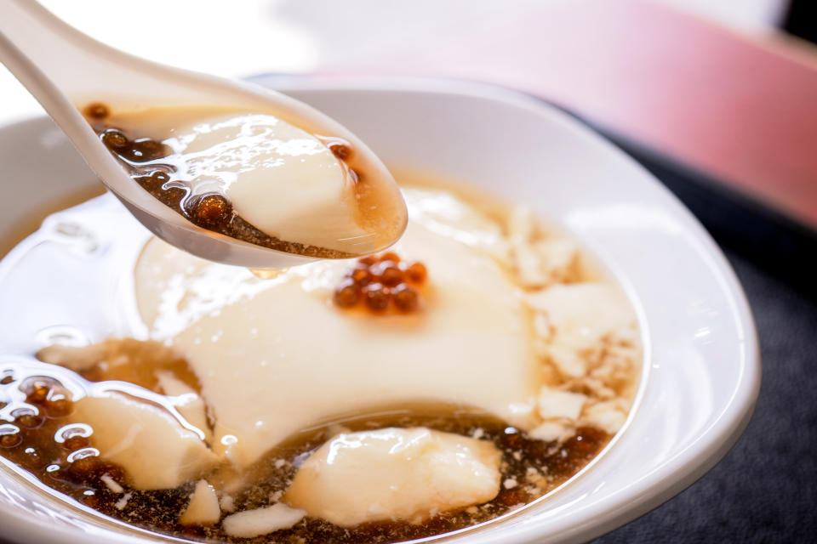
<question>how far away is the crumbled tofu piece located at (395, 475) from the camera in this shot</question>
<answer>Approx. 20.2 cm</answer>
<question>If you measured the crumbled tofu piece located at (395, 475) with a tape, what would you get along its longest side?</question>
<answer>Approx. 3.6 cm</answer>
